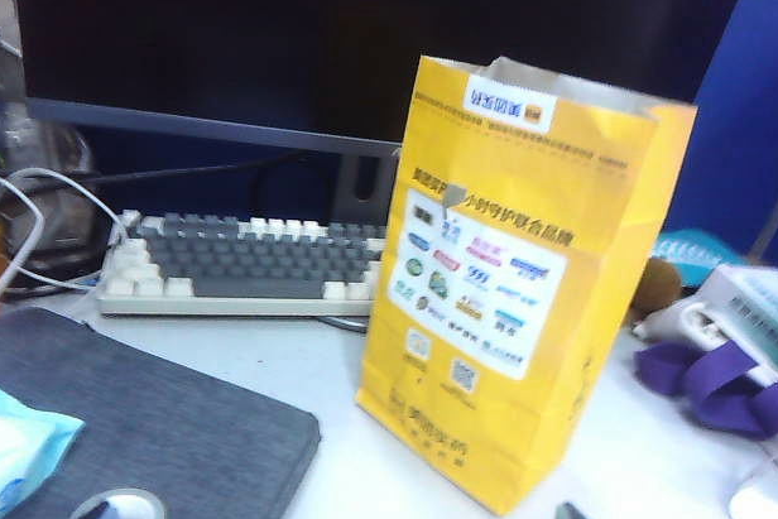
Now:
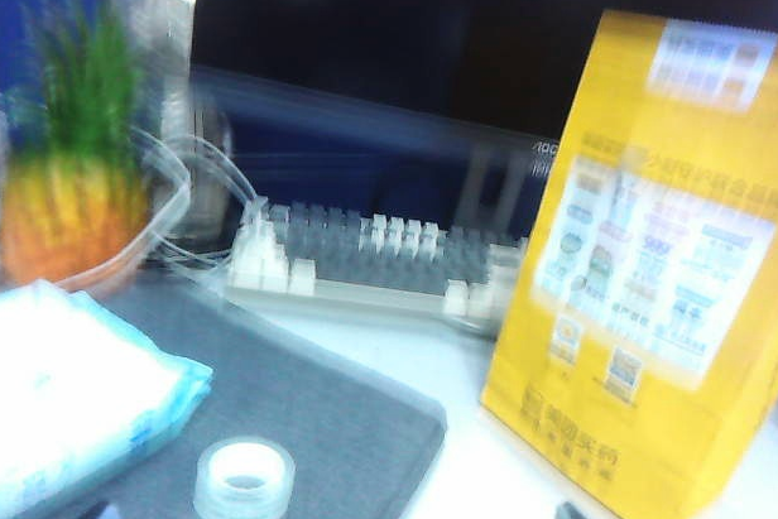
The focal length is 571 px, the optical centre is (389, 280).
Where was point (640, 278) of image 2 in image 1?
[468, 301]
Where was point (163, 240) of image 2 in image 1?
[27, 273]
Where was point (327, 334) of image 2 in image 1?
[208, 351]
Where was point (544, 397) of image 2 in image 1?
[406, 399]
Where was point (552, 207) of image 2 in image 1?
[397, 234]
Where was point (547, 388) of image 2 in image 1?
[407, 392]
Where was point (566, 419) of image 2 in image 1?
[424, 418]
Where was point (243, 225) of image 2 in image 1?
[111, 246]
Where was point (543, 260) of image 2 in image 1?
[394, 281]
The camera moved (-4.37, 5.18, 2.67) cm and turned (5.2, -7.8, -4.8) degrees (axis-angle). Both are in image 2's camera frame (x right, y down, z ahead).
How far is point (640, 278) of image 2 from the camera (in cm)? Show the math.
Match in image 1: (468, 301)
Lens distortion: small
Corrected for the turn = (468, 301) rotated by (-5.2, 7.8, 4.8) degrees = (546, 365)
Disparity in x = 546 − 640 = -94 px
Pixels from centre = 546 − 389 = 157 px
Depth = (focal length × move right − pixels from centre × move ahead) ÷ disparity = (571 × (-4.37) − 157 × 2.67) ÷ (-94) = (-2495.27 − 419.19) ÷ (-94) = -2914.46 ÷ (-94) = 31.0 cm
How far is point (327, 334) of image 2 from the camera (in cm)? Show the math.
Match in image 1: (208, 351)
Lens distortion: small
Corrected for the turn = (208, 351) rotated by (-5.2, 7.8, 4.8) degrees = (281, 389)
Disparity in y = 389 − 334 = 55 px
Pixels from centre = 389 − 280 = 109 px
Depth = (focal length × move down − pixels from centre × move ahead) ÷ disparity = (571 × 5.18 − 109 × 2.67) ÷ 55 = (2957.78 − 291.03) ÷ 55 = 2666.75 ÷ 55 = 48.5 cm
